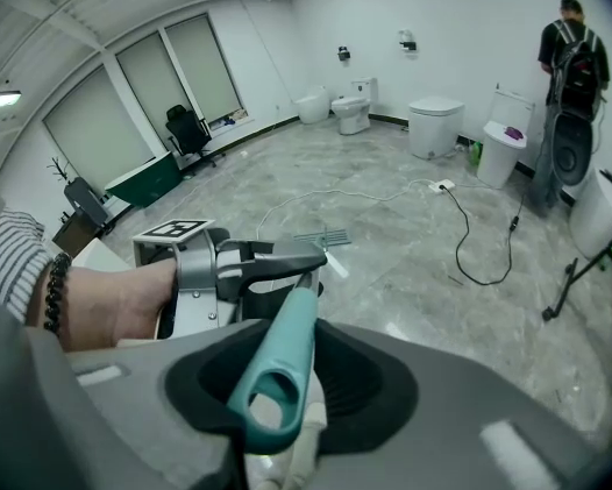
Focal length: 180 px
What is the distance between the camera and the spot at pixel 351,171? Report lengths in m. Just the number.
1.5
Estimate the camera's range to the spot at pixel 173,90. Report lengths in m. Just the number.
1.9
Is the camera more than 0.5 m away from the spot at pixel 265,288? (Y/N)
Y
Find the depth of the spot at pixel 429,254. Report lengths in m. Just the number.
0.8
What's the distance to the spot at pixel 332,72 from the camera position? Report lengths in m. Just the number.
2.2
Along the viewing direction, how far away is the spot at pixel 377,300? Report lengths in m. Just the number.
0.8
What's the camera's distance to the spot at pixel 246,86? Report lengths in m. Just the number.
2.4
